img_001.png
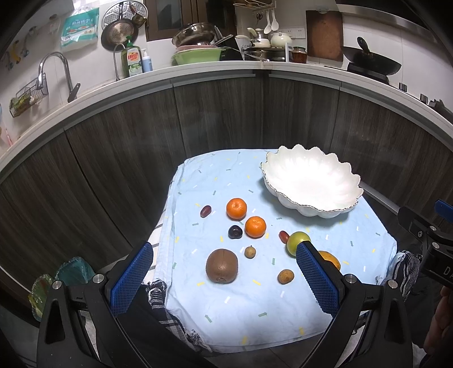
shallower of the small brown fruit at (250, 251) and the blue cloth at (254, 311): The blue cloth.
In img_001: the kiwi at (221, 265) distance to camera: 26 centimeters.
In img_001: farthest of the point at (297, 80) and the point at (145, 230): The point at (145, 230).
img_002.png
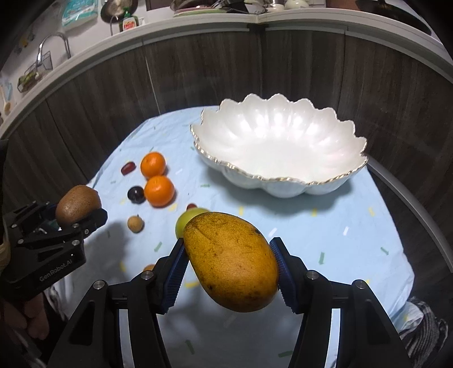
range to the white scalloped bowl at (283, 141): 32 centimeters.
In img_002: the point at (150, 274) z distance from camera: 7 centimeters.
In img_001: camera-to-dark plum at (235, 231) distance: 35 centimeters.
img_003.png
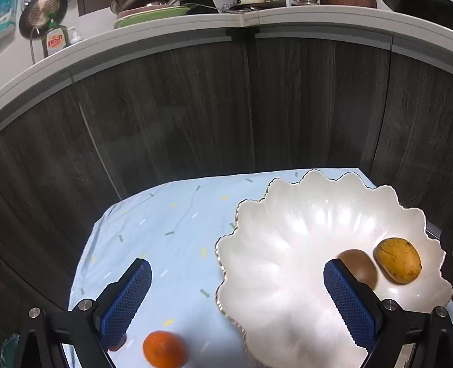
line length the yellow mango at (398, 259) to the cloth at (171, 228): 34 centimeters.
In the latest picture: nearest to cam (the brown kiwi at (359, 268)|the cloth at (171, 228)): The brown kiwi.
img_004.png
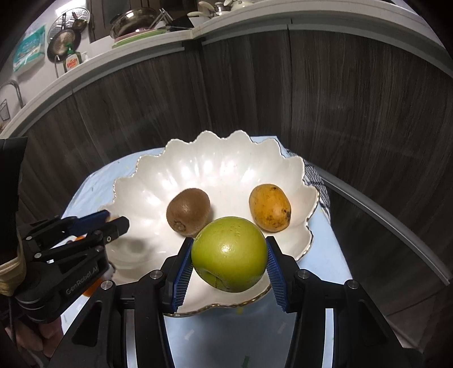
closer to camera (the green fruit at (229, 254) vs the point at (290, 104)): The green fruit at (229, 254).
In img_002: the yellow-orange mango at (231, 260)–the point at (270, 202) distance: 16 centimeters.
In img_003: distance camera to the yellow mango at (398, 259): 18 centimeters.
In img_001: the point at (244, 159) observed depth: 59 centimeters.
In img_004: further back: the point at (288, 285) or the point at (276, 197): The point at (276, 197).
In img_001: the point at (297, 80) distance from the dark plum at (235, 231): 64 centimeters.
